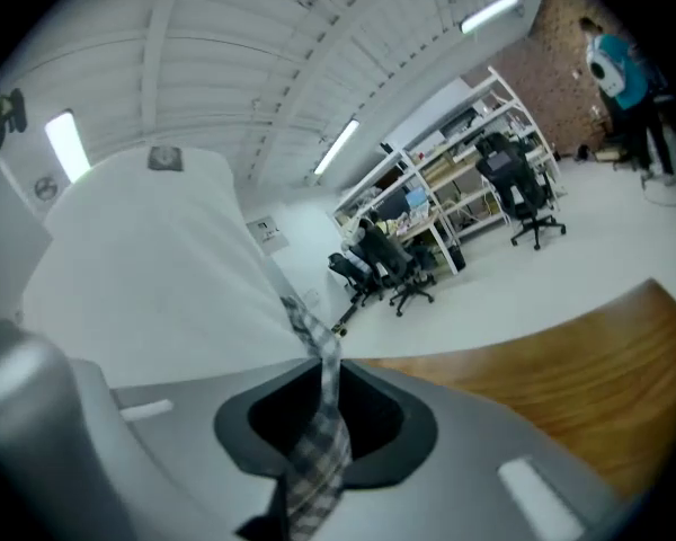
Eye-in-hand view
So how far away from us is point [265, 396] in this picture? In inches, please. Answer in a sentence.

The camera is 2.4 in from point [265, 396].

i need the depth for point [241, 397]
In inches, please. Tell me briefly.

Looks like 2.3 in.

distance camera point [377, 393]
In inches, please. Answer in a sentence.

It's roughly 2.6 in from the lens.

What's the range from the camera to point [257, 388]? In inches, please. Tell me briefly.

Around 2.5 in.

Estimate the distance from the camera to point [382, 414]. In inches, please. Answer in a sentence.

I'd estimate 2.5 in.

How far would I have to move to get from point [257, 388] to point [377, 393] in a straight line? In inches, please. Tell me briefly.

Estimated: 2.2 in.

